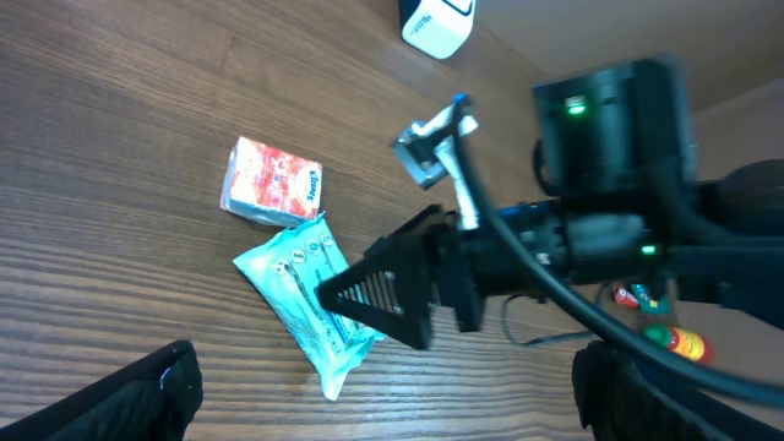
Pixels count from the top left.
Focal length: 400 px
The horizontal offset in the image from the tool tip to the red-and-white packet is 0.092 m left.
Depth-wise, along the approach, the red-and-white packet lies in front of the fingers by 0.208 m.
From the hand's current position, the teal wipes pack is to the left.
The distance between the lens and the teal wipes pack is 0.296 m.
